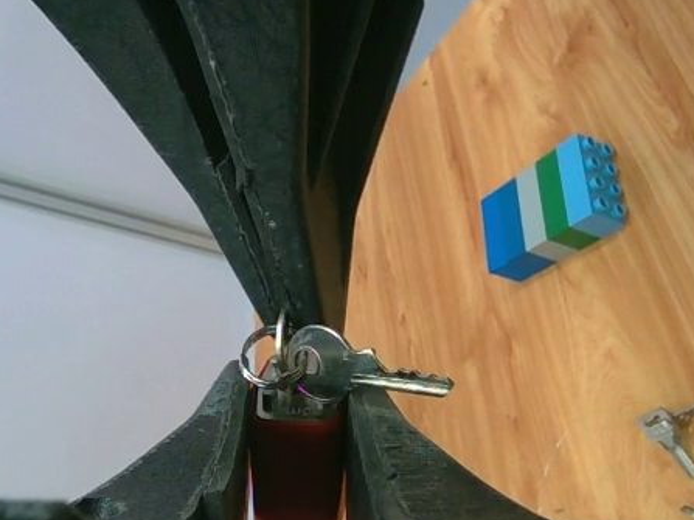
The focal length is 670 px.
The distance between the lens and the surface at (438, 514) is 0.073 meters.
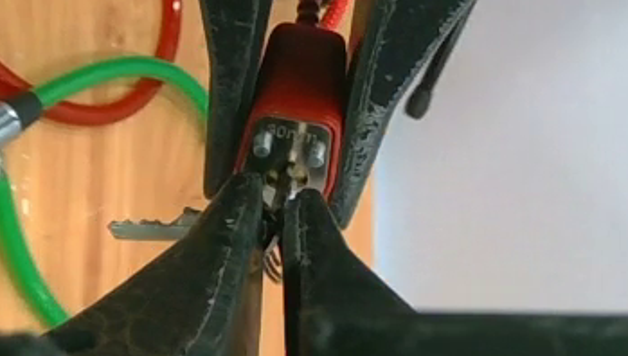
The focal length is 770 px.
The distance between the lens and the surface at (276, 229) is 0.127 meters.
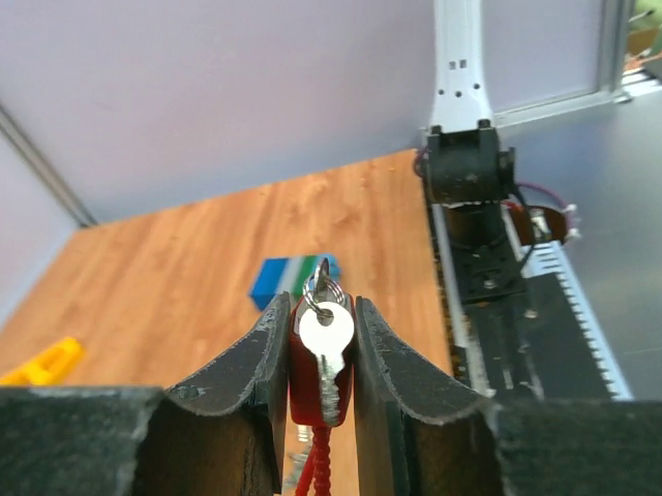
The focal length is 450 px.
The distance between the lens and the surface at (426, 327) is 0.472 meters.
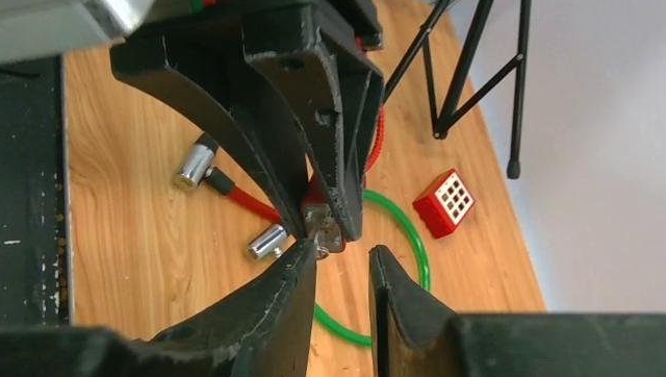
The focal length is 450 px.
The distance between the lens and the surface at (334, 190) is 0.185 meters.
